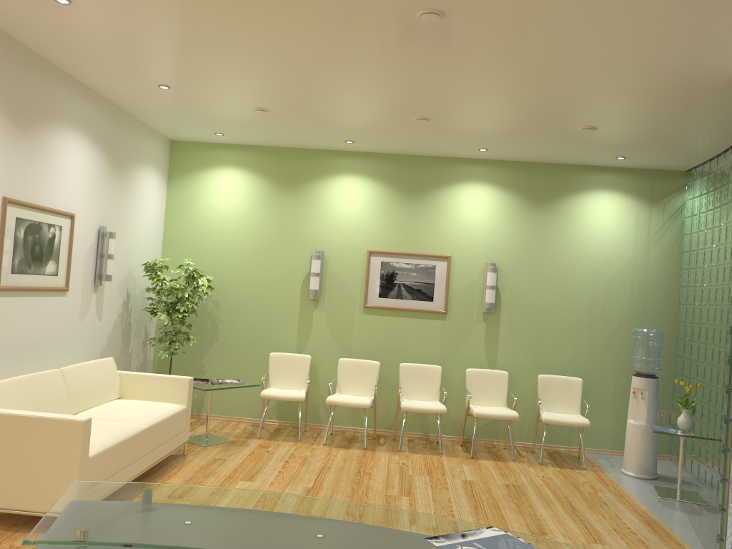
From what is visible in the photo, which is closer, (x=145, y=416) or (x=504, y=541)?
(x=504, y=541)

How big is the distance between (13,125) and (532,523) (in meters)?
4.95

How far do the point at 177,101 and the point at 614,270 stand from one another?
16.9 feet

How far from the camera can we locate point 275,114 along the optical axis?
20.4ft

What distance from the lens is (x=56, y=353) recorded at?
5565 mm

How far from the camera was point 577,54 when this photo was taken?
165 inches

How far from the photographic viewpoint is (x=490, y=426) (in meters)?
7.44

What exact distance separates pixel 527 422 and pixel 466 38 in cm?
482

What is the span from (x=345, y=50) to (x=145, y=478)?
3.75m

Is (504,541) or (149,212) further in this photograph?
(149,212)

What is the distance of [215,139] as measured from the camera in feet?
24.9

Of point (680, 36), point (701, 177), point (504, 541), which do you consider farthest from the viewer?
point (701, 177)

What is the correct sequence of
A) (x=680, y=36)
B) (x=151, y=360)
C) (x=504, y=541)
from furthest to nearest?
1. (x=151, y=360)
2. (x=680, y=36)
3. (x=504, y=541)

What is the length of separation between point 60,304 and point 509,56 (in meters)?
4.25

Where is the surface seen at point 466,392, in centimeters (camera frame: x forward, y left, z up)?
(724, -115, -134)

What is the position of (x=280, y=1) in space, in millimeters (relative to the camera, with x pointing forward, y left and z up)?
(3746, 505, 1611)

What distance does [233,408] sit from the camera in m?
7.64

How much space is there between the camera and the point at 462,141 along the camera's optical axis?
22.2 feet

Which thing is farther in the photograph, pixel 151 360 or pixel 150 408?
pixel 151 360

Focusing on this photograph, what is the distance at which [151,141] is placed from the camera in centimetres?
724

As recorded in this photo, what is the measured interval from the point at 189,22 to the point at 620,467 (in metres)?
5.99

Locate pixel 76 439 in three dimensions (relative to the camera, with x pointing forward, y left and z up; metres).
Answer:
(3.99, 1.82, -1.04)

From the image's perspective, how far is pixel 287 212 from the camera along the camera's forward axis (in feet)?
25.2
